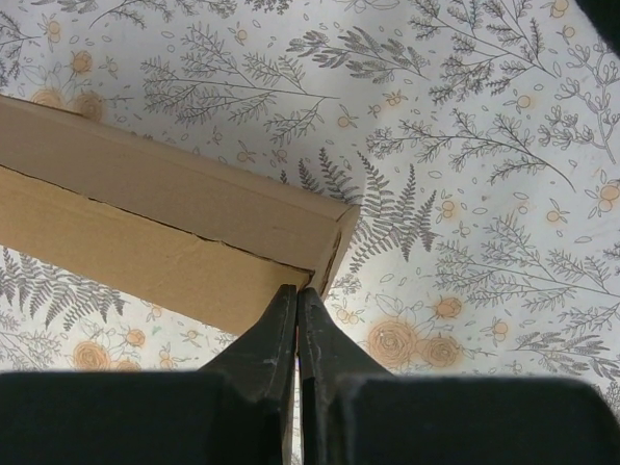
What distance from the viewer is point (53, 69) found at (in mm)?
390

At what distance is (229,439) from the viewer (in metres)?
0.037

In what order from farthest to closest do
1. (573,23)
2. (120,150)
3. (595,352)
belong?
(595,352), (573,23), (120,150)

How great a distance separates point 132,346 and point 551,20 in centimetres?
44.3

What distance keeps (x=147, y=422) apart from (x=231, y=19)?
1.250ft

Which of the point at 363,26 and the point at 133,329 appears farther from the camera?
the point at 133,329

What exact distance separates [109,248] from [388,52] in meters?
0.257

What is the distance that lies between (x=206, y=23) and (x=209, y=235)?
0.253 meters

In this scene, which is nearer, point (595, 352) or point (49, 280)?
point (595, 352)

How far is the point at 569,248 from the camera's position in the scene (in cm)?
35.0

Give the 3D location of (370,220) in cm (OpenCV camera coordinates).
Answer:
(4.9, -1.0, 37.0)

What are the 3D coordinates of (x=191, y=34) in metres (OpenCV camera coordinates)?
(-0.097, -0.162, 0.367)

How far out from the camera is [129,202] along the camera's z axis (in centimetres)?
18.8

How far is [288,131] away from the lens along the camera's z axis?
36.8 centimetres

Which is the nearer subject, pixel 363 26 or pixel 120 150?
pixel 120 150

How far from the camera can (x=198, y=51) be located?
36.9 cm

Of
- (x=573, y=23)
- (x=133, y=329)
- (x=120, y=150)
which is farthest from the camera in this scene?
(x=133, y=329)

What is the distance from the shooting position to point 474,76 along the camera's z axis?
0.341 meters

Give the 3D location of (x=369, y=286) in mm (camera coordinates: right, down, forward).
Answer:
(50, 46, 379)

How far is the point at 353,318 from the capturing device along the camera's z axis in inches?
15.17

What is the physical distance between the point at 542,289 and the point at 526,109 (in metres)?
0.140

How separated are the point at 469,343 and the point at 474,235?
9.1cm

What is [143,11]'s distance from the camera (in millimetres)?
370
